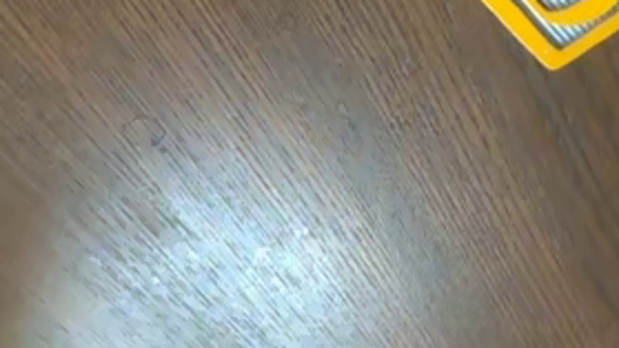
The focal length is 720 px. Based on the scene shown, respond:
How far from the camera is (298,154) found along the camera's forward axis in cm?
20.5

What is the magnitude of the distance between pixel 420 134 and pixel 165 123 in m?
0.070

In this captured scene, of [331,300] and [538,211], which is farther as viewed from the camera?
[331,300]

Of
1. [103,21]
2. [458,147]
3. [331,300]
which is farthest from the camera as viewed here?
[331,300]

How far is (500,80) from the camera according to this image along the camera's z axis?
188mm

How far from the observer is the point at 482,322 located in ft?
0.808

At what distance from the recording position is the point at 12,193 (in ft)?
0.721

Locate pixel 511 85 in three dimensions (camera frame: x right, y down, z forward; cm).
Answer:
(5.1, -2.3, 18.9)

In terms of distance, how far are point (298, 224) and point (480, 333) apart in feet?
0.249

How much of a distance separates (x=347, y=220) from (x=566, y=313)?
0.080 m

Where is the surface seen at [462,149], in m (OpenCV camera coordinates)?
(0.041, -0.007, 0.202)

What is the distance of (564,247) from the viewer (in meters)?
0.223

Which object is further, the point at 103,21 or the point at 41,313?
the point at 41,313

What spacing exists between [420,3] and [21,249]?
0.500ft

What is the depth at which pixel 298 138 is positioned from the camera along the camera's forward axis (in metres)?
0.202

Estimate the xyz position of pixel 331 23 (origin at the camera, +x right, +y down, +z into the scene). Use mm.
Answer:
(5, -37, 179)

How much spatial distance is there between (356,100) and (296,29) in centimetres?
2.6

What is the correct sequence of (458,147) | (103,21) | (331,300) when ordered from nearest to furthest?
(103,21)
(458,147)
(331,300)

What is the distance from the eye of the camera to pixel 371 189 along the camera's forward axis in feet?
0.696

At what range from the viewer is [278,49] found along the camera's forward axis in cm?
18.4

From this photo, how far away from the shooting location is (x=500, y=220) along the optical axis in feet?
0.714

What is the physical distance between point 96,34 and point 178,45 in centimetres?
2.2

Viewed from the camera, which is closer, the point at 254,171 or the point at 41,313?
the point at 254,171
